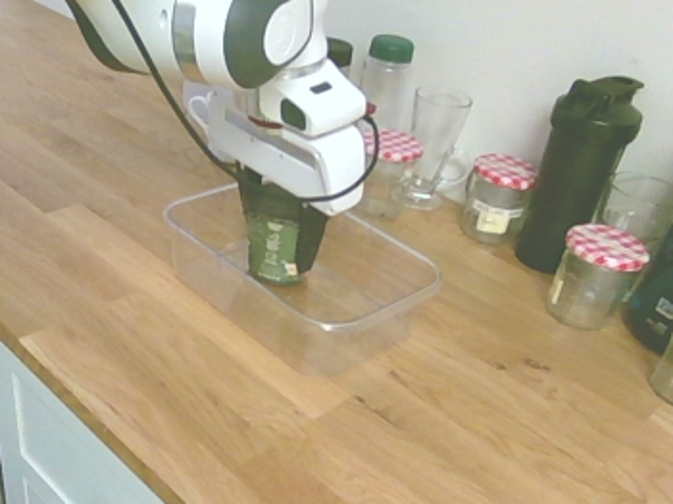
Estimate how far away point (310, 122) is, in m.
0.636
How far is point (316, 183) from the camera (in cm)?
68.9
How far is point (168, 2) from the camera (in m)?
0.558
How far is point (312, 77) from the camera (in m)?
0.658
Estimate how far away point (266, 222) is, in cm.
83.6
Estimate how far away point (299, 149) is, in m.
0.693
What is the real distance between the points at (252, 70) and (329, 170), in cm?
12.9
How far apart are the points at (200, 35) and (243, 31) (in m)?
0.033
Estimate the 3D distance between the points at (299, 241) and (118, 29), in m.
0.277
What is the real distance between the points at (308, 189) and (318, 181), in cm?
1.9
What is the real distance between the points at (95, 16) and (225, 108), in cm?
20.8
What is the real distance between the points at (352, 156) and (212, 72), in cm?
15.9
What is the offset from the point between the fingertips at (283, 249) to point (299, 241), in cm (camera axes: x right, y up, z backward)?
1.2, 0.1, 5.3
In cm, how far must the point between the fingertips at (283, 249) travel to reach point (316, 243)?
5.9
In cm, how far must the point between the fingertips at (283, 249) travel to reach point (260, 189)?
6.9
